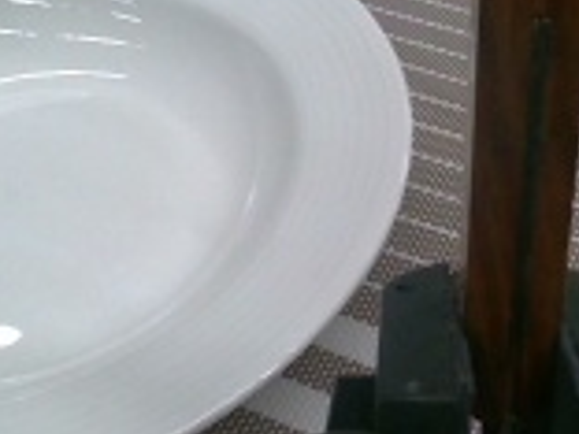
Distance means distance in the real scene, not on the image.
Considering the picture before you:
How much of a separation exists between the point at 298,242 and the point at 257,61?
0.075 m

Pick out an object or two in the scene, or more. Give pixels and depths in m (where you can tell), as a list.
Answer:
- brown handle (536, 87)
- plate (12, 179): 0.244 m

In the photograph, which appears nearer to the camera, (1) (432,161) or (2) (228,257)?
(2) (228,257)

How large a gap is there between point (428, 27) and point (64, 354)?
0.165 m

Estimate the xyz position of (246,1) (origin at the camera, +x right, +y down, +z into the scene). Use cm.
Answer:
(-1.1, -6.4, 25.3)

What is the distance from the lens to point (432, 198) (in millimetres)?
231

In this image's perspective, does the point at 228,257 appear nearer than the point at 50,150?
Yes

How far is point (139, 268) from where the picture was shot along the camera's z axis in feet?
0.711

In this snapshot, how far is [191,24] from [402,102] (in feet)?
0.274

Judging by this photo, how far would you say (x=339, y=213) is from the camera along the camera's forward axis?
189mm

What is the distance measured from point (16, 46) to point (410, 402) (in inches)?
9.28

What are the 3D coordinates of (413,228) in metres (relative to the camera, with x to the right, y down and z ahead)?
(0.035, 0.003, 0.224)

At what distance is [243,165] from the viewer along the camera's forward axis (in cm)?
23.3

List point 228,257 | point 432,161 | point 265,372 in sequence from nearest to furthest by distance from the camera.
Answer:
point 265,372, point 228,257, point 432,161

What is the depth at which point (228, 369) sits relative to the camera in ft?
0.534

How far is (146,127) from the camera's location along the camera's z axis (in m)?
0.253

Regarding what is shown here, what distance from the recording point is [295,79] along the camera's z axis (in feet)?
0.754

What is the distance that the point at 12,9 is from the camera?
10.83 inches
